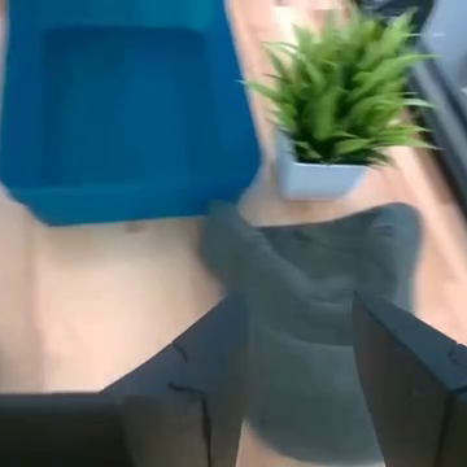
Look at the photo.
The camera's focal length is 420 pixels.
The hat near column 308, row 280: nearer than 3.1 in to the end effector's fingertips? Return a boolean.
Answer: False
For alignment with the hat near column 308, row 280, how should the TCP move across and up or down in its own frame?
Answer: Right 0.6 in and down 3.0 in
